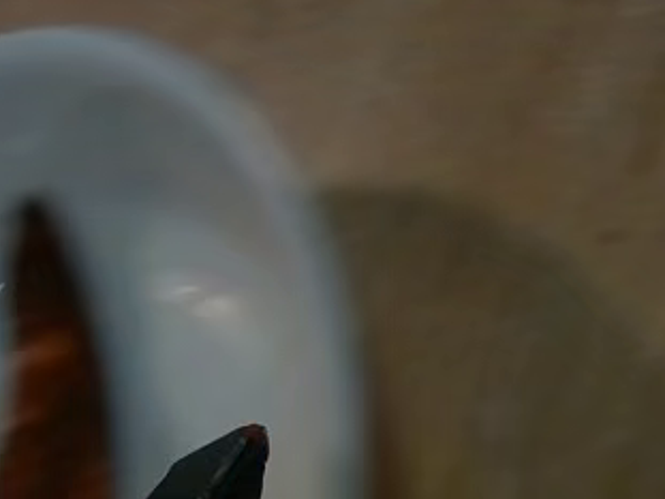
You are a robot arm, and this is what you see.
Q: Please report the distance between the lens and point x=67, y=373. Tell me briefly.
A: The depth of point x=67, y=373 is 6.4 in.
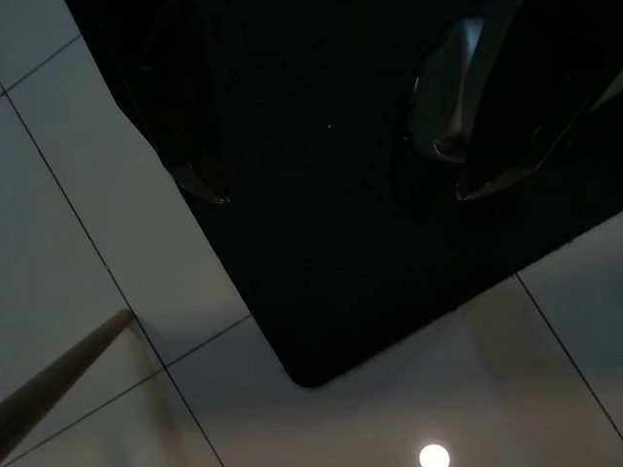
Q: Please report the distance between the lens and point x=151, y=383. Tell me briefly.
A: The depth of point x=151, y=383 is 26.6 in.
